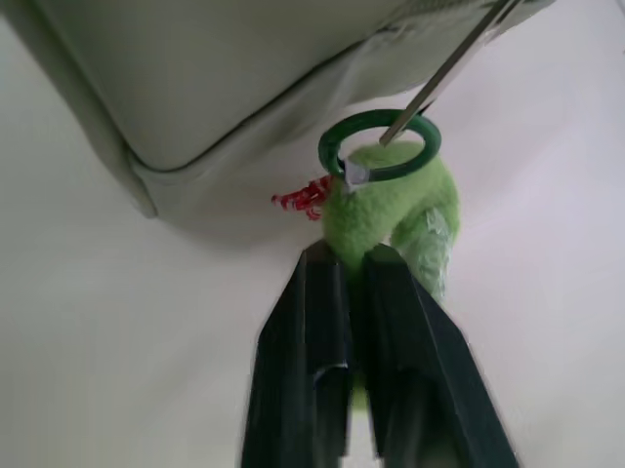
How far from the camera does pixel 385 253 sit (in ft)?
0.260

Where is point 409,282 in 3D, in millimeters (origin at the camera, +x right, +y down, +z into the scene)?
(19, 9, 71)

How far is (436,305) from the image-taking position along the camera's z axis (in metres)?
0.068

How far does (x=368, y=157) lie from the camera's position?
0.289 feet

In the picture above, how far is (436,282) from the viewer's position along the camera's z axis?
0.309 ft

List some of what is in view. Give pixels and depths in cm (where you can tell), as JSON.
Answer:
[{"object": "green plush keychain", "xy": [391, 206], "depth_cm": 8.6}, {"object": "dark green ring", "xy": [379, 143]}]

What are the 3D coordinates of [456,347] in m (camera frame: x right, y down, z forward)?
(0.025, 0.019, 0.063)

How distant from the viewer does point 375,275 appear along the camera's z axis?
7.2 cm

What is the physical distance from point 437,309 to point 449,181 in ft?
0.151

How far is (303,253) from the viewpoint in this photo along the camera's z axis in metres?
0.077

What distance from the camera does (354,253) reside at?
0.258 feet

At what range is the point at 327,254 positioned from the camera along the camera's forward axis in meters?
0.077

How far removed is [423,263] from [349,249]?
0.080 ft
